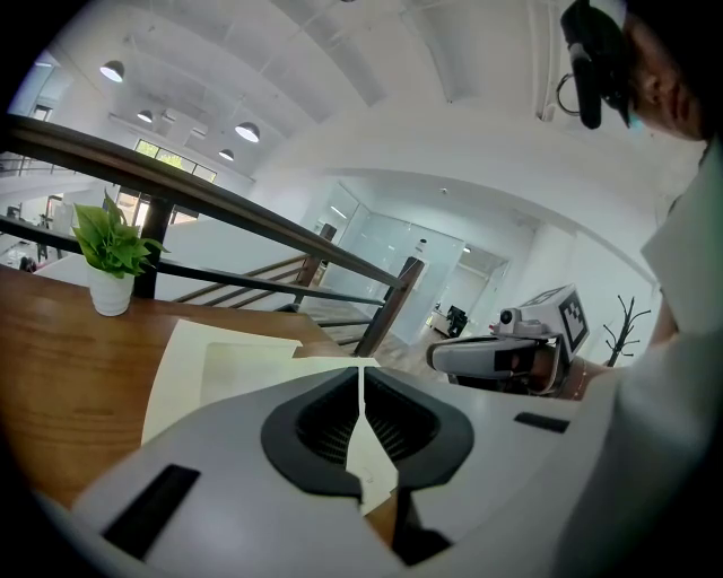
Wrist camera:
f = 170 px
Between the spot at pixel (235,181) and the spot at pixel (517,251), which is nearer the lens?
Answer: spot at pixel (517,251)
depth from camera for the spot at pixel (390,176)
[metres]
Answer: 1.99
Tell me how far into the scene the spot at pixel (377,322) sits, measured from the camera. [metres]
Answer: 1.46
How much distance separates the camera from the spot at pixel (433,277)? [metres]
Answer: 3.34
What is the distance between the camera and the spot at pixel (324,305)? [metres]
Answer: 3.26
